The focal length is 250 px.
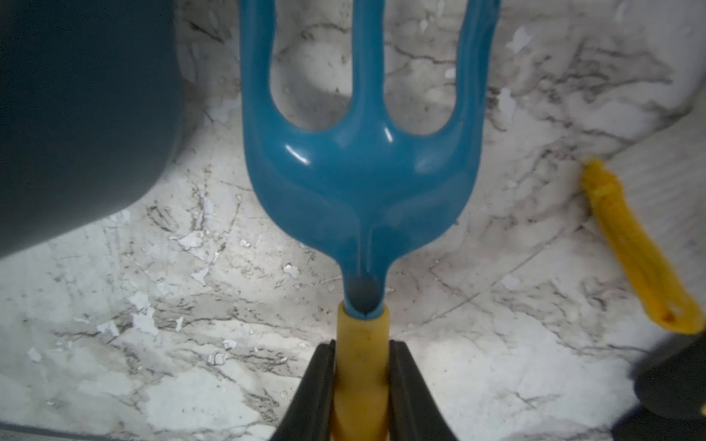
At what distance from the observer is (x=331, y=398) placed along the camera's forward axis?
0.079m

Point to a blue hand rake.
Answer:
[363, 172]

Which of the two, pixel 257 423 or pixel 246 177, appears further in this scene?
pixel 257 423

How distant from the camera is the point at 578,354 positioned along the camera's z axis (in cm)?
12.2

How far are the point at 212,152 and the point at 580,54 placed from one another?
13.8cm

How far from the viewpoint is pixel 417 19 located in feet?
0.275

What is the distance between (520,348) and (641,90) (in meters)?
0.110

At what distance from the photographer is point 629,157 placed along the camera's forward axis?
0.092 meters

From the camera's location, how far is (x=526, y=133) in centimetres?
9.4

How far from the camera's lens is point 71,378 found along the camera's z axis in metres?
0.121

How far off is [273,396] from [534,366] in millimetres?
132

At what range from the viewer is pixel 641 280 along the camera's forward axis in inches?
3.83

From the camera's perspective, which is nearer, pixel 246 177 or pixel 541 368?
pixel 246 177

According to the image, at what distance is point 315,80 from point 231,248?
0.071 meters

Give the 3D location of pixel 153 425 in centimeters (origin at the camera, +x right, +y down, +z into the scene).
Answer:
(-10.7, 10.2, 13.1)

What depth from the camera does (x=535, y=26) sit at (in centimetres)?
8.5

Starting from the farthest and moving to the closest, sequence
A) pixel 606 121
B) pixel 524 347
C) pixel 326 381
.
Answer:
pixel 524 347, pixel 606 121, pixel 326 381

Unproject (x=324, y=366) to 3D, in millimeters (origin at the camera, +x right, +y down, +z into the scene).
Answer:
(-9, 44, 78)
